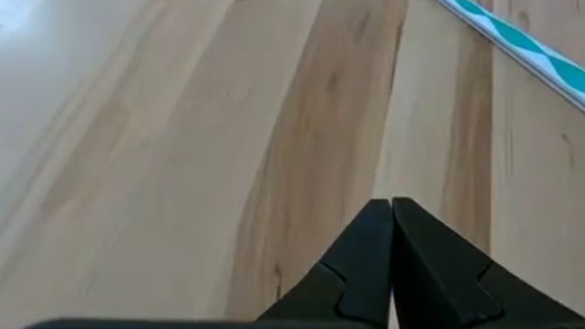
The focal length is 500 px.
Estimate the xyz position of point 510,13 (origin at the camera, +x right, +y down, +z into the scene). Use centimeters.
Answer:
(11.3, -7.9, 24.5)

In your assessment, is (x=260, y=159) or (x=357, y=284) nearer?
(x=357, y=284)

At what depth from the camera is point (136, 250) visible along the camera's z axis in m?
0.176

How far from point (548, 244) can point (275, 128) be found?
112 millimetres

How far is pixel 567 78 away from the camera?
20.6cm

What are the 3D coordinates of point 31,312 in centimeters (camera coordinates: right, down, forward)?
(-8.0, 4.5, 16.6)

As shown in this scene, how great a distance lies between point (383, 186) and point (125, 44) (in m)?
0.138

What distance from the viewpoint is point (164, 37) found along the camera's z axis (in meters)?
0.240

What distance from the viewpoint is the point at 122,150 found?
201 millimetres

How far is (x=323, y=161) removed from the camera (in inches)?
7.65

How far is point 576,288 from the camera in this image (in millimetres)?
160

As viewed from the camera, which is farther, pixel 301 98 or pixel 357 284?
pixel 301 98

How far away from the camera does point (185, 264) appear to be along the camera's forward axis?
173 mm

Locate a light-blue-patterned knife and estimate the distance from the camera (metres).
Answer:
(485, 20), 0.232 metres

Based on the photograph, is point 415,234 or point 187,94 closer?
point 415,234

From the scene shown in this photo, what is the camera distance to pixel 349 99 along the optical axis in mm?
213

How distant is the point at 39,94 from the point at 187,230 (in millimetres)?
96

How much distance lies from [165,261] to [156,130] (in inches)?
2.30
